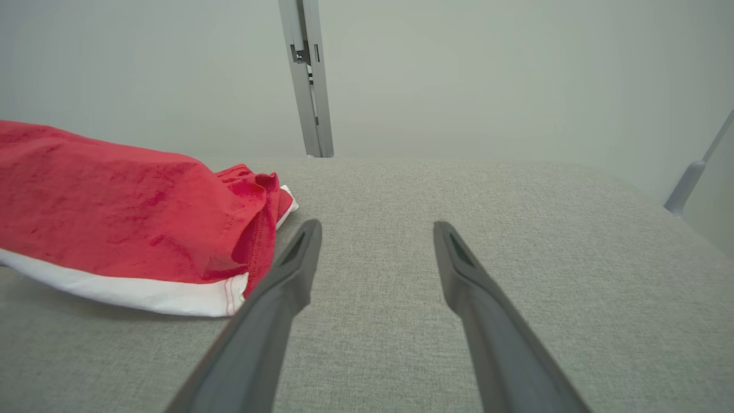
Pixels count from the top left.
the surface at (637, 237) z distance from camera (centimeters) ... 26.5
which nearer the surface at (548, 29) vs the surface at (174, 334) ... surface at (174, 334)
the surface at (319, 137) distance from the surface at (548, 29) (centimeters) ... 54.6
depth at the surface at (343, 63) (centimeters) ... 62.9
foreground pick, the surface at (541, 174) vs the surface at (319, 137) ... surface at (541, 174)
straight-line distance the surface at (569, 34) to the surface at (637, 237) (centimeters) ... 49.7
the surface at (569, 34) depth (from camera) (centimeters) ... 55.8
